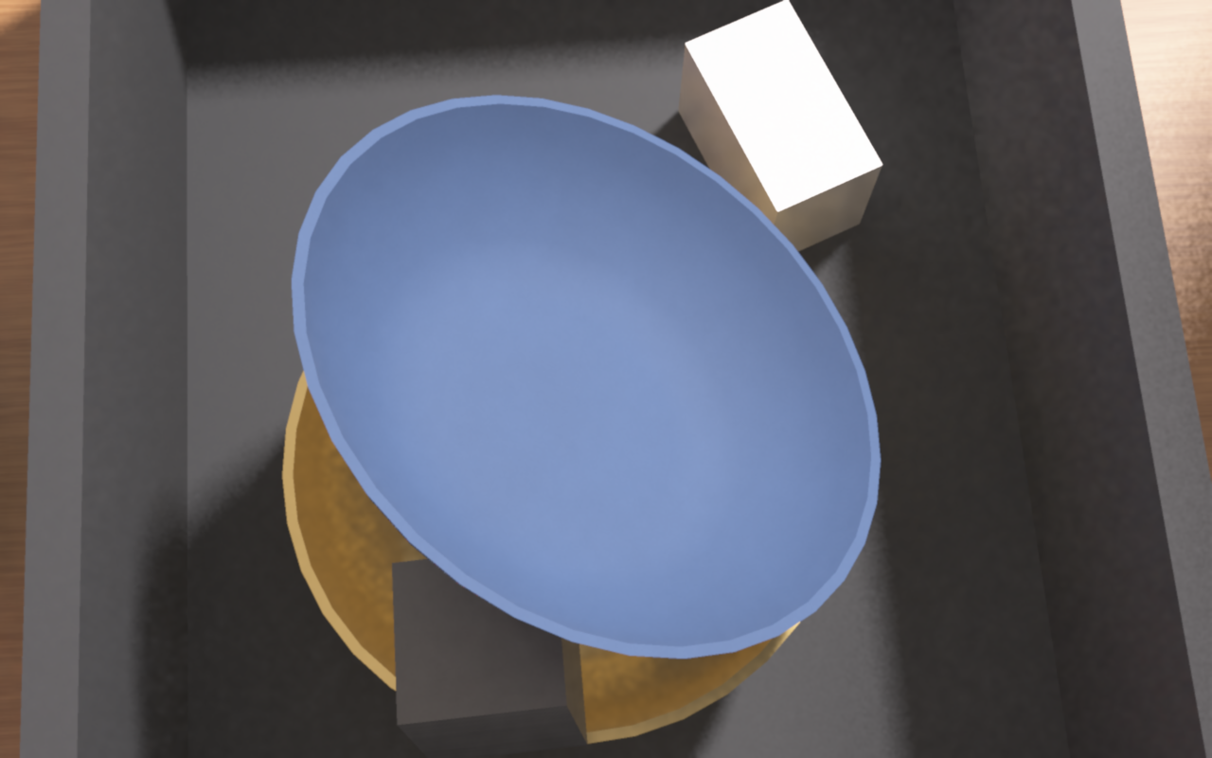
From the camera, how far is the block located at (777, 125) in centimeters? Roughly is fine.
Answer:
54 centimetres
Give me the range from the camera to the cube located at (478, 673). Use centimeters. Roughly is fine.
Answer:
43 centimetres
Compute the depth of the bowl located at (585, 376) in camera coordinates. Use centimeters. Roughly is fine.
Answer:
47 centimetres
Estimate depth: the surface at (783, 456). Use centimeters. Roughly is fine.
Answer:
47 centimetres
